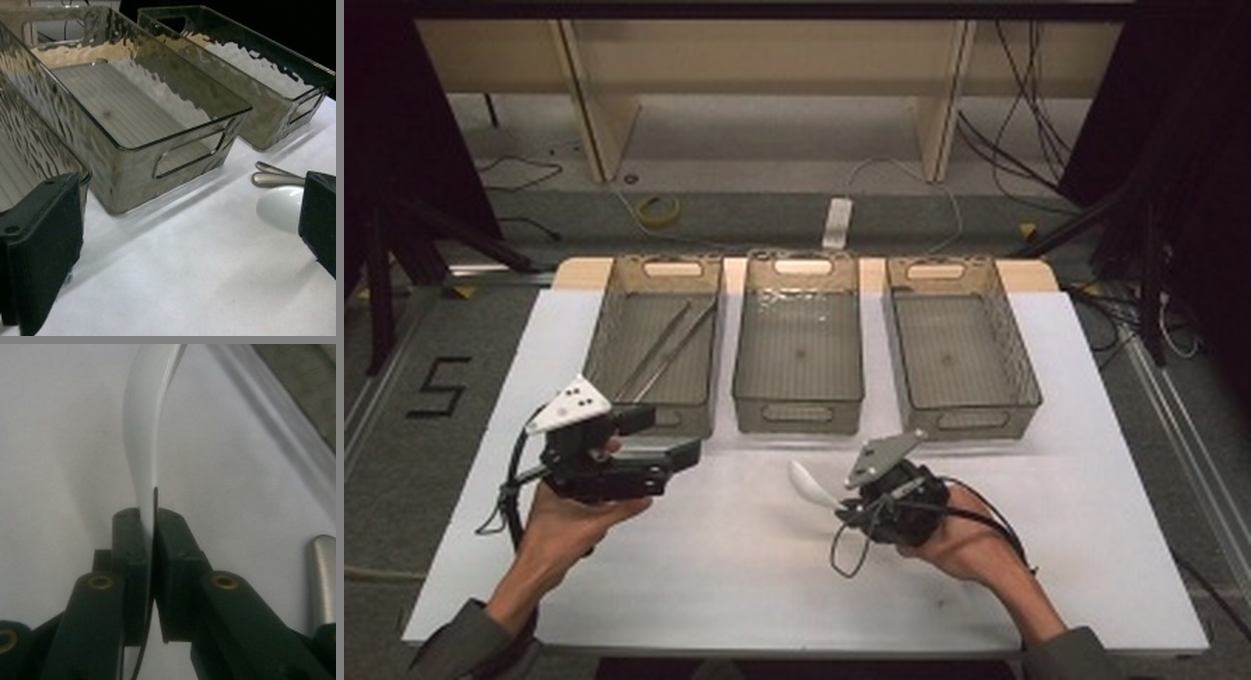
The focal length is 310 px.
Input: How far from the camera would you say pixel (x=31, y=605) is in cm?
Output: 12.6
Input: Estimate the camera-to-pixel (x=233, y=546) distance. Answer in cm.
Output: 15.3
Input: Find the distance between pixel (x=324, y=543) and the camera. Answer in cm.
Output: 15.9
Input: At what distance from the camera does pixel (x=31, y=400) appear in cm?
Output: 16.0
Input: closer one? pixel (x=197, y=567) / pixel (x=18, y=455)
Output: pixel (x=197, y=567)
